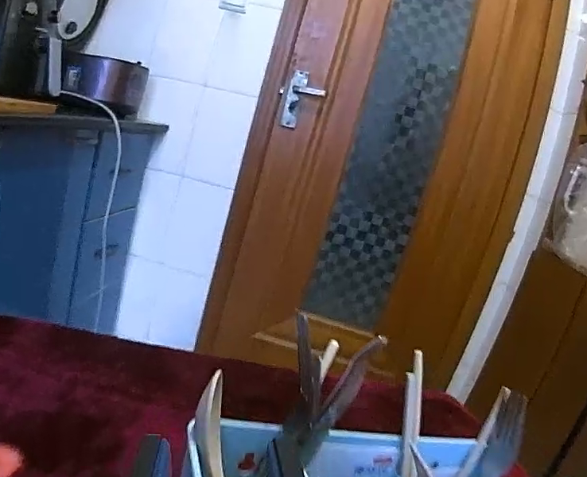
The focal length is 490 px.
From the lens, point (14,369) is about 36.4 cm away.
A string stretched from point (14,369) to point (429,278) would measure 132.2 cm.
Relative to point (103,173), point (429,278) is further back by 33.7 cm.
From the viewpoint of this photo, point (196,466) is 18.9 cm away.
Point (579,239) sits 116.6 cm from the camera.
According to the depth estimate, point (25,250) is 88.6 cm from the camera.
